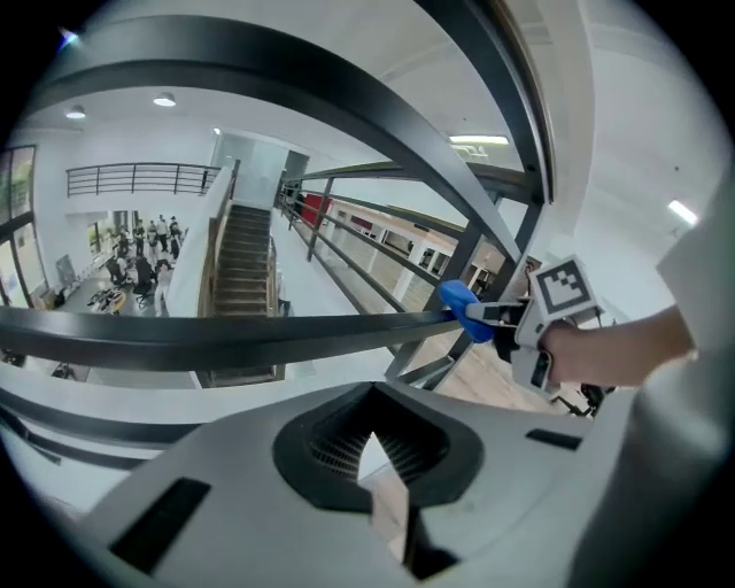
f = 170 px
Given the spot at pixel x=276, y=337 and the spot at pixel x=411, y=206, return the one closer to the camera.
the spot at pixel x=276, y=337
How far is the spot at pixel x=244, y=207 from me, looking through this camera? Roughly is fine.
4.1 m
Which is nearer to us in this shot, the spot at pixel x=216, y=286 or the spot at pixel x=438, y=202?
the spot at pixel x=216, y=286
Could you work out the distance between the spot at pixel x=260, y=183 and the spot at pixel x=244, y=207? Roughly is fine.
1.9 m
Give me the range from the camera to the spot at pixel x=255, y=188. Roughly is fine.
5.2 m
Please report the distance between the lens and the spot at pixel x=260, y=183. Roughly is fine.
5.1 m
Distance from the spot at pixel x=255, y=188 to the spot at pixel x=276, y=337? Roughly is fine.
7.7 m
